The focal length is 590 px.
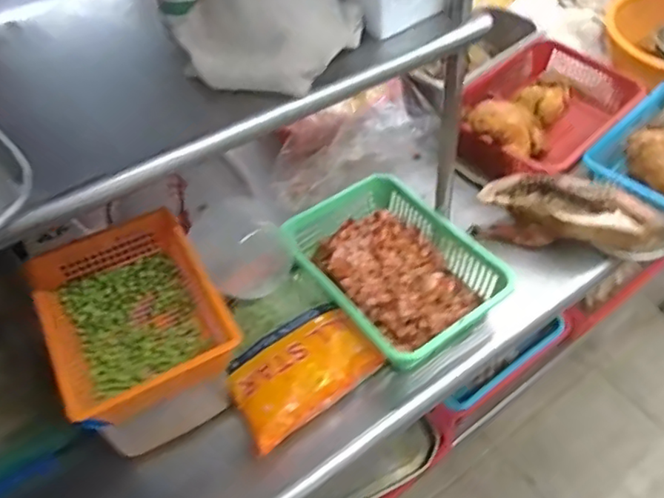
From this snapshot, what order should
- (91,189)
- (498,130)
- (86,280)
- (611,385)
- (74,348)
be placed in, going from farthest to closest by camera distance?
(611,385)
(498,130)
(86,280)
(74,348)
(91,189)

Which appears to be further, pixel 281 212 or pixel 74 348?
pixel 281 212

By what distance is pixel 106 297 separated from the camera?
76.2 centimetres

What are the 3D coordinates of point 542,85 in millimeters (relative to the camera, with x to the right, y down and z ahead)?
(407, -314, 1104)

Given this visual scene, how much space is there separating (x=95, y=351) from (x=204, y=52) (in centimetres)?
35.8

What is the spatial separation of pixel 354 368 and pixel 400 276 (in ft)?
0.50

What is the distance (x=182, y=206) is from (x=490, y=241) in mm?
480

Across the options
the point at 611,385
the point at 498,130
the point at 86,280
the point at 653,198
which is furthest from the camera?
the point at 611,385

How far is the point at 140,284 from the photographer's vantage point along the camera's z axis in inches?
30.47

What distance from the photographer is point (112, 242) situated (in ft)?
2.54

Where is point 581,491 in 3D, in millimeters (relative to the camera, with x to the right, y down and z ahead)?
(697, 678, 1554)

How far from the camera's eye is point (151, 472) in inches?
29.34

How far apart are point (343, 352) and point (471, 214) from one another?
1.262 feet

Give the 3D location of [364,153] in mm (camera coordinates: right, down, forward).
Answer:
(61, -168, 1047)

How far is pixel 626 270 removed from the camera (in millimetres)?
1281

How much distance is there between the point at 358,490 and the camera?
3.090 ft

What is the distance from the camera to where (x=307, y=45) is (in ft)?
1.83

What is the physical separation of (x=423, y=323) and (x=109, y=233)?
42.0 centimetres

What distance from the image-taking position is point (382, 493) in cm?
94.2

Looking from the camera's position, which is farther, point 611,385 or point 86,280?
point 611,385

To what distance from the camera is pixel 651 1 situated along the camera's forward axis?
118.9cm

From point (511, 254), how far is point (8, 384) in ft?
2.39

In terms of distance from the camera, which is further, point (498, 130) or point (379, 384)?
point (498, 130)
